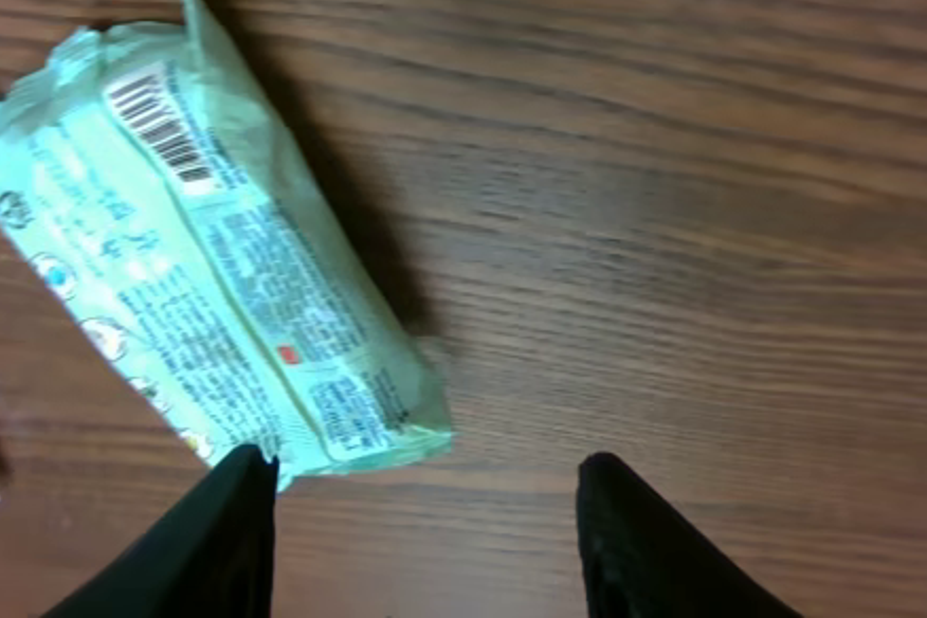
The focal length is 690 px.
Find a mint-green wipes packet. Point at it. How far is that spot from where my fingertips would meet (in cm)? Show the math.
Where the fingertips would meet: at (443, 485), depth ≈ 9.5 cm
Mint-green wipes packet: at (134, 170), depth ≈ 14.2 cm
Forward = object depth - fingertip depth = 14.2 - 9.5 = 4.7 cm
Right of the fingertips ≈ -6.4 cm
Down from the fingertips ≈ -4.8 cm
Distance = sqrt(forward^2 + right^2 + down^2) = sqrt(4.7^2 + (-6.4)^2 + (-4.8)^2) = 9.3 cm
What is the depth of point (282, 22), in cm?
14.5
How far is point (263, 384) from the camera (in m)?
0.160
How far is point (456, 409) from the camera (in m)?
0.204
